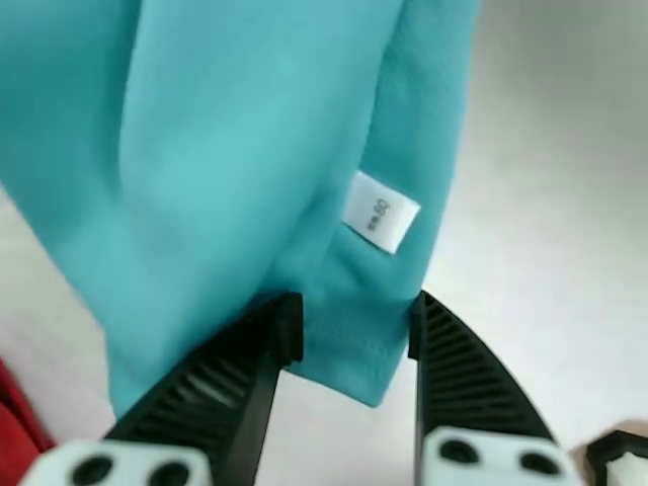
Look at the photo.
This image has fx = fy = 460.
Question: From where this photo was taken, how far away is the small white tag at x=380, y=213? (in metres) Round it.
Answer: 0.13

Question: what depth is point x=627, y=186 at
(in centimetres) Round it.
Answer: 14

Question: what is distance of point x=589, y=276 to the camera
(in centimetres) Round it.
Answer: 15

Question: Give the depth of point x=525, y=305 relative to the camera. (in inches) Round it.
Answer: 6

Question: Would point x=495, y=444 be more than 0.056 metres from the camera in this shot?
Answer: yep

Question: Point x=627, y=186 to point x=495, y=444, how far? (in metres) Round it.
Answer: 0.10

